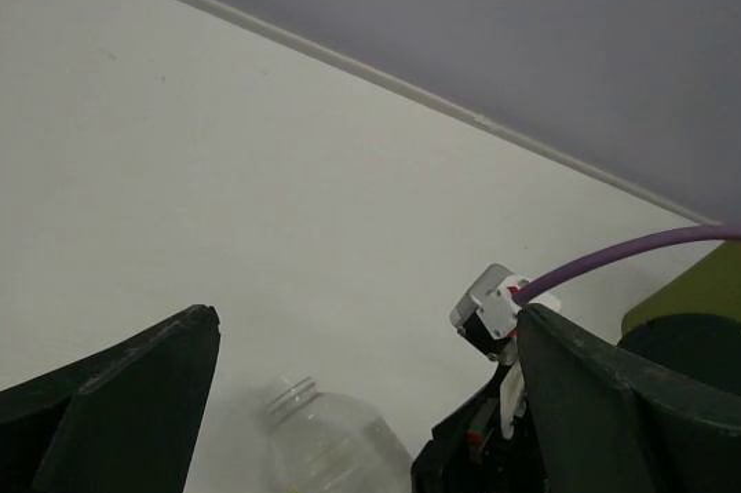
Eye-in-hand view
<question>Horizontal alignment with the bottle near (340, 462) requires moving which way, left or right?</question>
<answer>Left.</answer>
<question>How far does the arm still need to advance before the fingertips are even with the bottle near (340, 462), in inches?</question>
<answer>1.5 in.</answer>
